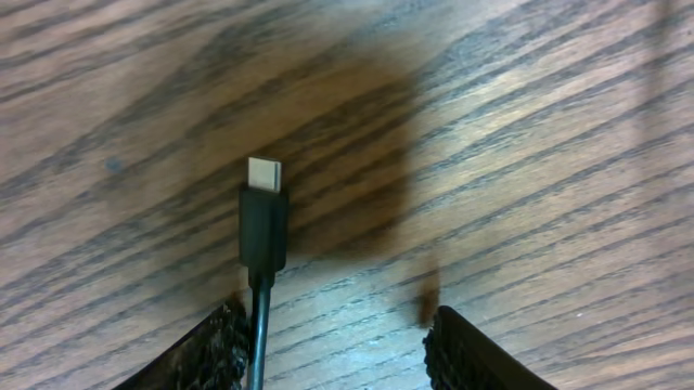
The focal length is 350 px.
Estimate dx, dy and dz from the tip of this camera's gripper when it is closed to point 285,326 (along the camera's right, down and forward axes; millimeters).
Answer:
(-16, 3, 5)

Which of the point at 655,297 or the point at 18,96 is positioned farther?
the point at 655,297

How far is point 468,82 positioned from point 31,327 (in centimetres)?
13.1

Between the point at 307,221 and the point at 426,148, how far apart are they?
0.035 metres

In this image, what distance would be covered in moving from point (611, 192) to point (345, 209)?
7.0cm

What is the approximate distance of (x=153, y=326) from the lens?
9.7 cm

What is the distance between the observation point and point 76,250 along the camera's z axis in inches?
3.50

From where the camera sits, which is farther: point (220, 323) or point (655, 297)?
point (655, 297)

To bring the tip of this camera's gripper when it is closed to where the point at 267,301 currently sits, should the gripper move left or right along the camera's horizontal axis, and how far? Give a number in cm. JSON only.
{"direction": "left", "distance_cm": 2.0}

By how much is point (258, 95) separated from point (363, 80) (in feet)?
0.079

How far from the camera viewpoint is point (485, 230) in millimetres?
93

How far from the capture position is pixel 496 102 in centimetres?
8.2

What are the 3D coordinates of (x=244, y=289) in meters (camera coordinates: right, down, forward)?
(-0.027, 0.026, 0.095)

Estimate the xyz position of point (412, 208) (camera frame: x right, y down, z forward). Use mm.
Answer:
(17, 4, 90)

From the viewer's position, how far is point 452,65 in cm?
7.9

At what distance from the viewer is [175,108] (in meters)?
0.079

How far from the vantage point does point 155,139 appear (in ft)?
0.266

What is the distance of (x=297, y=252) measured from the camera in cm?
9.2

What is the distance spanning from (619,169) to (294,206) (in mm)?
84

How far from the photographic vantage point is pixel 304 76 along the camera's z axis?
7.8 centimetres

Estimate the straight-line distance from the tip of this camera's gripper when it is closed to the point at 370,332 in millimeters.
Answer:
11

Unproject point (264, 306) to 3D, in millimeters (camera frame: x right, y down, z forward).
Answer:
(-21, 29, 92)

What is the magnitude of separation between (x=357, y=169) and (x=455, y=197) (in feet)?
0.087

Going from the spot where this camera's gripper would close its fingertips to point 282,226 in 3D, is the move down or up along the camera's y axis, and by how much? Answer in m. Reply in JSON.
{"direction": "up", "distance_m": 0.027}
